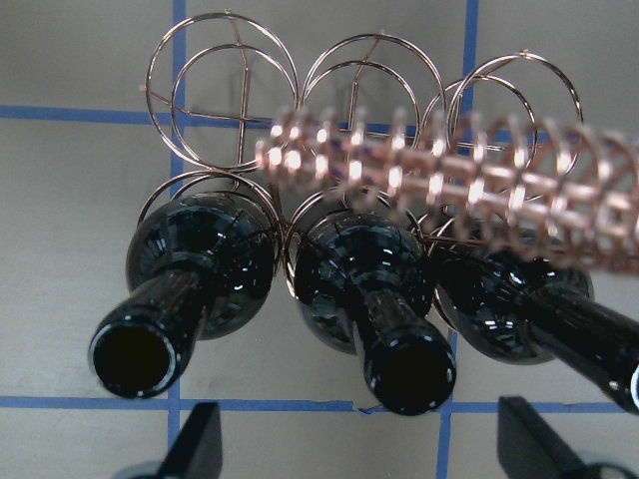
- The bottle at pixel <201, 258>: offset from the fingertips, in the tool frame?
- left: 2.4 in; up: 1.9 in; forward: 1.4 in
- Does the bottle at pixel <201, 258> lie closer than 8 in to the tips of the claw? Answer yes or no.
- yes
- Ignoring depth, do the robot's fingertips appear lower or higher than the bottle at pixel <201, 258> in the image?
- lower
